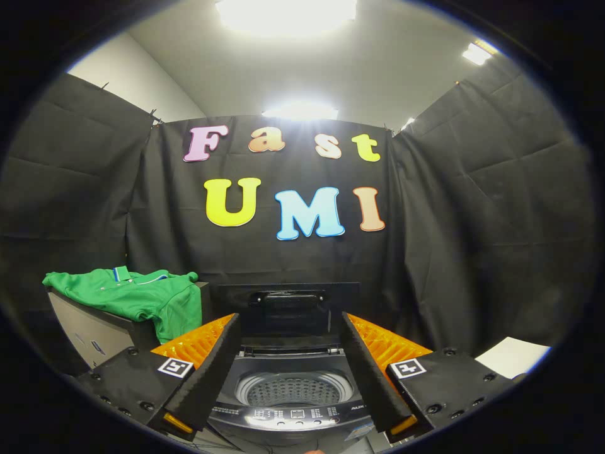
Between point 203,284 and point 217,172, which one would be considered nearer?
point 203,284

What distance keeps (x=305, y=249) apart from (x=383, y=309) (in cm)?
64.4

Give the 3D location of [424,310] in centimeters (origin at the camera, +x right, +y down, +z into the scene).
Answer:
(59.5, 45.4, 79.4)

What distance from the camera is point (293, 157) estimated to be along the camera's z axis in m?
1.20

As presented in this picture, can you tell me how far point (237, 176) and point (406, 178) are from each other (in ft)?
3.50

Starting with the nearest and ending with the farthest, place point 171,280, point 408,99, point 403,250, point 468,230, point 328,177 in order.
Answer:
point 171,280 < point 468,230 < point 403,250 < point 328,177 < point 408,99

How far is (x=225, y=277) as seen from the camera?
3.229ft

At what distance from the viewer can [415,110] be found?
7.265 ft

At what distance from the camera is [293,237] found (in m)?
1.07

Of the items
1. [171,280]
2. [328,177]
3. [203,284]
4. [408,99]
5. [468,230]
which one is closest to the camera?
[171,280]

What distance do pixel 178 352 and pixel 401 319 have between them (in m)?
1.27

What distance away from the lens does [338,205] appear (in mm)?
1150

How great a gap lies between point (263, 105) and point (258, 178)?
7.247 feet

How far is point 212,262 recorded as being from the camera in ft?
3.26

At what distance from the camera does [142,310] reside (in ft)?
0.67

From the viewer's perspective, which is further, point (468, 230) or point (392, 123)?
point (392, 123)

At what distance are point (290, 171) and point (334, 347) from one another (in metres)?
1.05

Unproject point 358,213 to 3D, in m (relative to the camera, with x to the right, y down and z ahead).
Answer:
(0.325, -0.091, 1.156)

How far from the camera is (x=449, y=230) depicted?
2.772 ft

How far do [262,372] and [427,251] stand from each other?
0.96 metres

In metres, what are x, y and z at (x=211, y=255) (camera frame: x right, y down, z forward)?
(-0.479, 0.166, 1.004)

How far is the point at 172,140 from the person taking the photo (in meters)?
1.09

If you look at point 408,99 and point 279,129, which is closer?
point 279,129
